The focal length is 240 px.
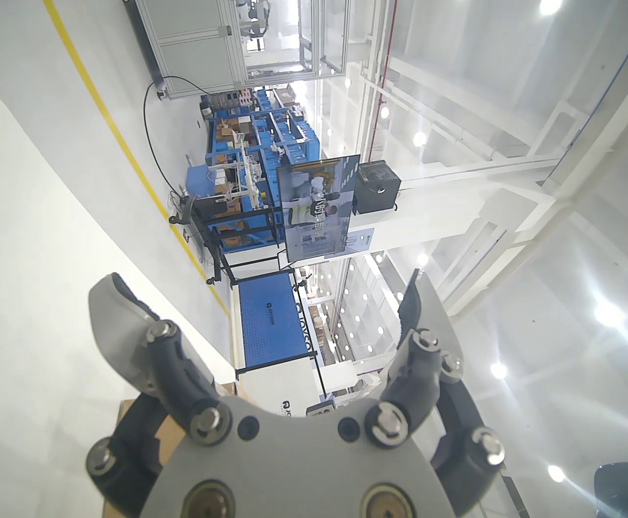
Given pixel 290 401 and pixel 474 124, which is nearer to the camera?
pixel 290 401

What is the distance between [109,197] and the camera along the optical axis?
1.333 metres

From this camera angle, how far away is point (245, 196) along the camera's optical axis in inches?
113.59

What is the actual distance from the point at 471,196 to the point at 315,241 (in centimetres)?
291.1

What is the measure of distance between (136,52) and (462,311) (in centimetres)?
678.7

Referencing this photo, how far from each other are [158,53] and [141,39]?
18.3cm

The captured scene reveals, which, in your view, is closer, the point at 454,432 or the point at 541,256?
the point at 454,432

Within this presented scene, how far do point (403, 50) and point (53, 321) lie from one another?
599.2cm

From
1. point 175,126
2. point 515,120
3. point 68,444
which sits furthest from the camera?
point 515,120

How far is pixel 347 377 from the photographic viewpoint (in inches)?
221.76

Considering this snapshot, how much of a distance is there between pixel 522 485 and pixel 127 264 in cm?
677.5

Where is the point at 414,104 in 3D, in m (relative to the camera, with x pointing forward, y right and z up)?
(4.218, 2.119, 2.948)

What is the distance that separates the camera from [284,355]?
10.754 ft

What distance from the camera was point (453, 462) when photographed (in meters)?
0.064

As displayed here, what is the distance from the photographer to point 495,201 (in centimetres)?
397.2

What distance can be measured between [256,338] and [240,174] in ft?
7.595

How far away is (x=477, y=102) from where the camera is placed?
3.506m

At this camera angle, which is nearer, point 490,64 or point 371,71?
point 490,64

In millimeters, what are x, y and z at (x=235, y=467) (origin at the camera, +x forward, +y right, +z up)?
(54, -16, -49)

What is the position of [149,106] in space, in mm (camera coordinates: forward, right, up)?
(2108, -1418, 1478)

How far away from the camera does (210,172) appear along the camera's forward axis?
3.047 metres

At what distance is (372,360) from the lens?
6028 millimetres

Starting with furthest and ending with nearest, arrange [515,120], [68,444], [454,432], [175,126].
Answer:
1. [515,120]
2. [175,126]
3. [68,444]
4. [454,432]
